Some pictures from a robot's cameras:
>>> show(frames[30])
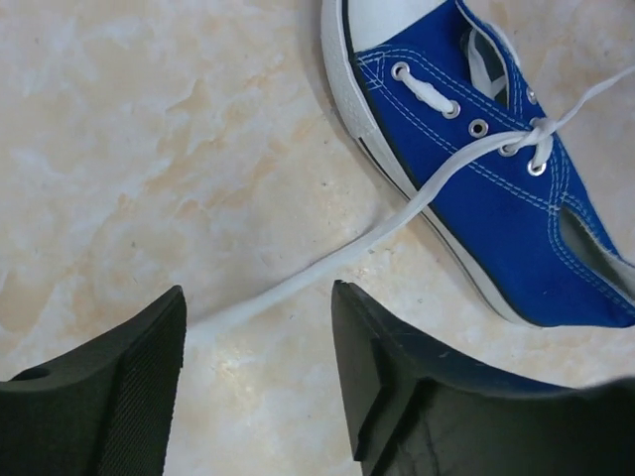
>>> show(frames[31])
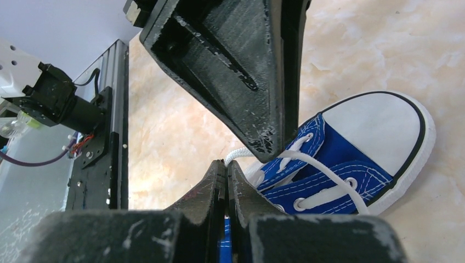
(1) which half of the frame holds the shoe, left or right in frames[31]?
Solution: right
